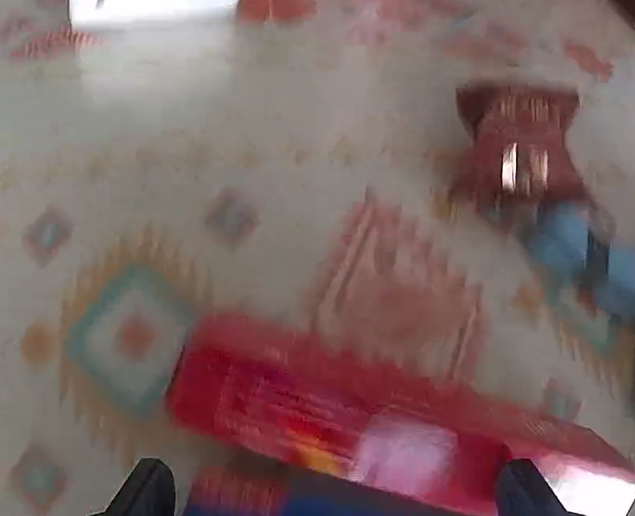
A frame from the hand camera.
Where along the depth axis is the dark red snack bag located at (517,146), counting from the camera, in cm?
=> 18.9 cm
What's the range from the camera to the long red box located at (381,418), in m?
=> 0.109 m
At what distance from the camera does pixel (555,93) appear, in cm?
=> 20.4 cm
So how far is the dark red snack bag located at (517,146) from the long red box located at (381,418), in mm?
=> 135 mm
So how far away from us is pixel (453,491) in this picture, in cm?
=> 10.8 cm
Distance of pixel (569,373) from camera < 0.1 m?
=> no
